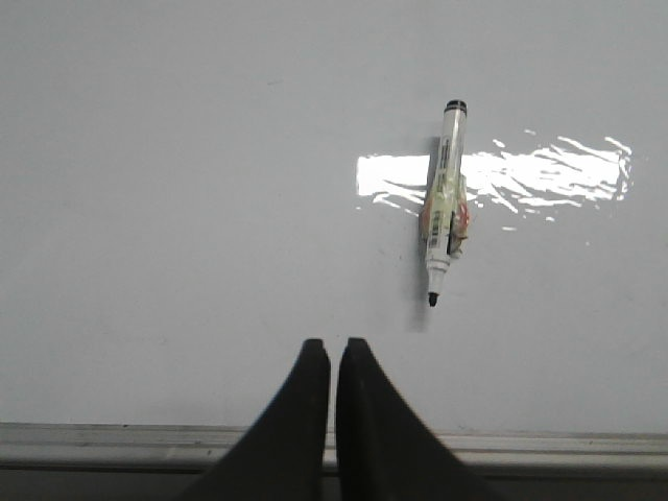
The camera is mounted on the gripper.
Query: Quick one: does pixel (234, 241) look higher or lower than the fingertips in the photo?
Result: higher
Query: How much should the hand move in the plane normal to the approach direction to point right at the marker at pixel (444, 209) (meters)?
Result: right: 0.070 meters and down: 0.026 meters
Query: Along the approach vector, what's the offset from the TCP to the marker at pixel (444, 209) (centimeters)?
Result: approx. 19.9 centimeters
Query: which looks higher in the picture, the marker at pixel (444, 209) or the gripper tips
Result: the marker at pixel (444, 209)
